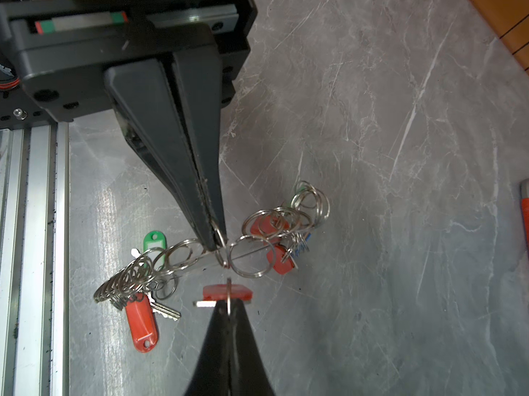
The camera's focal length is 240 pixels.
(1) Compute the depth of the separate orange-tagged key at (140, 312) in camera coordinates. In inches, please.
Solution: Approximately 9.1 in
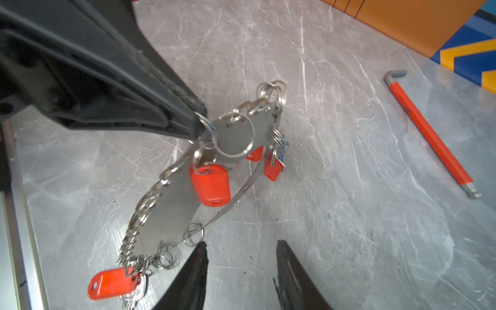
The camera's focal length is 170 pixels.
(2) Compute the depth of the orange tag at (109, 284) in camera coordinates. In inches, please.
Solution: Approximately 6.8 in
